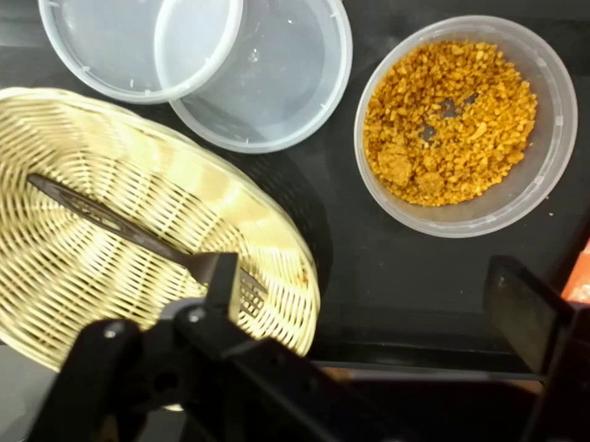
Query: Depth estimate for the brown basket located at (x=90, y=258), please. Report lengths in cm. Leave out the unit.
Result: 31.1
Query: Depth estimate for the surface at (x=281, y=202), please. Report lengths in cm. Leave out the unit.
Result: 30.3
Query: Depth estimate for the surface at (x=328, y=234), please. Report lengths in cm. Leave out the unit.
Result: 31.0
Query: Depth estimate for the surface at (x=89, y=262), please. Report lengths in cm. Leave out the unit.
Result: 31.1
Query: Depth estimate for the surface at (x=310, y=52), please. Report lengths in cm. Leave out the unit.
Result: 27.6
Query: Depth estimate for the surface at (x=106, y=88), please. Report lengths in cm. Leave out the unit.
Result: 27.2
